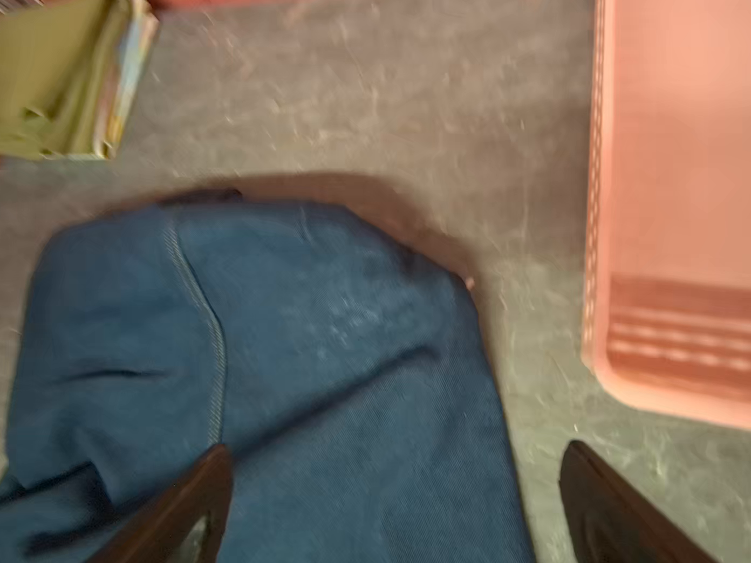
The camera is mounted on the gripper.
**tool tip to the denim at pixel (251, 326), distance please
In mm, please. Reply in plain English.**
Approximately 230 mm.

